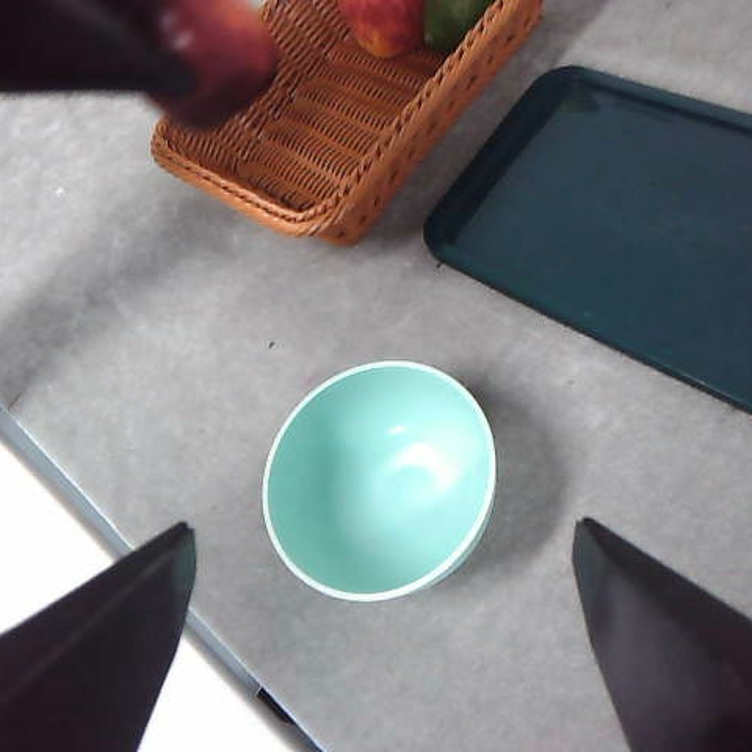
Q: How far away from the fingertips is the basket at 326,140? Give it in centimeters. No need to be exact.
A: approx. 45 centimeters
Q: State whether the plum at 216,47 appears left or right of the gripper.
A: left
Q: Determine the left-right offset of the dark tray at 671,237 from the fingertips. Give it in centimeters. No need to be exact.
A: right by 16 centimeters
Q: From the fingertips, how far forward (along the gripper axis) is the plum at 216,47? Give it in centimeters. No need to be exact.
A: approx. 23 centimeters
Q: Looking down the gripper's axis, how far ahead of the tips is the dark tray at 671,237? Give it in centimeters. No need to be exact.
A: approx. 29 centimeters
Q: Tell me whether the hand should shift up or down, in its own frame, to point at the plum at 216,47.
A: up
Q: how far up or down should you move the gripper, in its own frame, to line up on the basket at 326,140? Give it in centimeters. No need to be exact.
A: up by 4 centimeters
